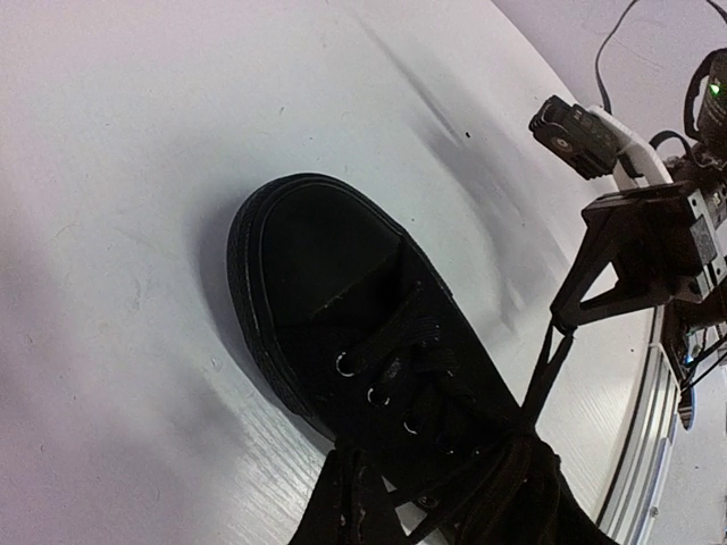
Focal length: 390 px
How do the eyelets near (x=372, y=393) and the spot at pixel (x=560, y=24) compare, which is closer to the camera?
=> The eyelets near (x=372, y=393) is in front.
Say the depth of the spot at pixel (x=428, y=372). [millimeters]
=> Depth: 135 millimeters.
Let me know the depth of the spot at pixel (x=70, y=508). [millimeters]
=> 97 millimeters from the camera.
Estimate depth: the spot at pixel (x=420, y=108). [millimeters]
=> 269 millimeters, roughly.
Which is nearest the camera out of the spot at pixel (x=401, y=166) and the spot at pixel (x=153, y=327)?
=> The spot at pixel (x=153, y=327) is closest.
